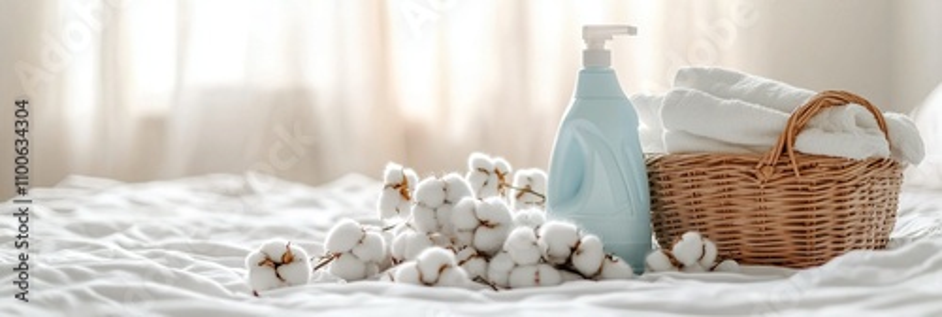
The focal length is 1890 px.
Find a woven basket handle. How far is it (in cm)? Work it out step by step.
Location: (803, 119)
Edges: (756, 166), (861, 97)
Apparent span = √((861 - 756)² + (166 - 97)²) = 126 px
Physical span ≈ 13.8 cm
Depth = focal length · physical span / apparent span = 1890 · 13.8 / 126 = 207.0 cm
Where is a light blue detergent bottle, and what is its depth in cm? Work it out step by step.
Location: (601, 157)
Edges: (588, 25), (635, 272)
Apparent span = √((635 - 588)² + (272 - 25)²) = 251 px
Physical span ≈ 28.1 cm
Depth = focal length · physical span / apparent span = 1890 · 28.1 / 251 = 211.6 cm
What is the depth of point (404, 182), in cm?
217.0
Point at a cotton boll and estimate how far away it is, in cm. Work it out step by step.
Location: (396, 191)
Edges: (390, 217), (402, 166)
Apparent span = √((402 - 390)² + (217 - 166)²) = 52 px
Physical span ≈ 6.0 cm
Depth = focal length · physical span / apparent span = 1890 · 6.0 / 52 = 218.1 cm
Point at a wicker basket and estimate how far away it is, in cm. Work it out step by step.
Location: (779, 199)
Edges: (652, 202), (897, 193)
Apparent span = √((897 - 652)² + (202 - 193)²) = 245 px
Physical span ≈ 27.1 cm
Depth = focal length · physical span / apparent span = 1890 · 27.1 / 245 = 209.1 cm
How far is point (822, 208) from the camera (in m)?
2.07
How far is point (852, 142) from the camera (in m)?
2.05
